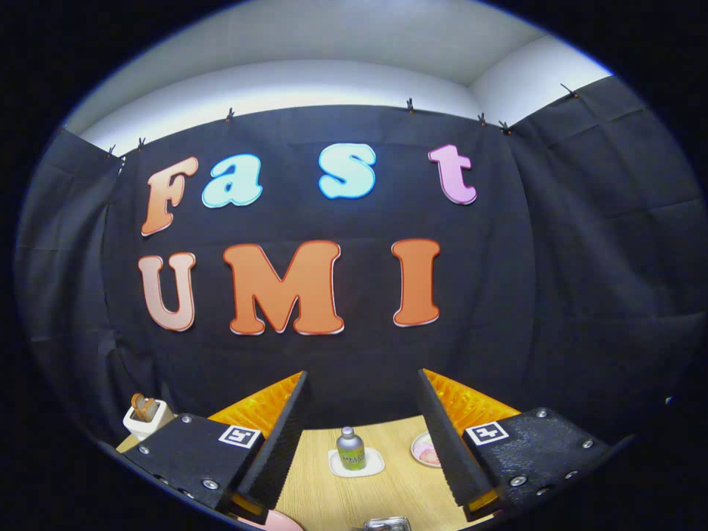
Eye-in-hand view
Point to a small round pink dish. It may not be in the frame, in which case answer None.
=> column 427, row 450
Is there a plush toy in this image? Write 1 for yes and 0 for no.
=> 0
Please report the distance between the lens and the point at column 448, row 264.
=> About 75.2 centimetres.
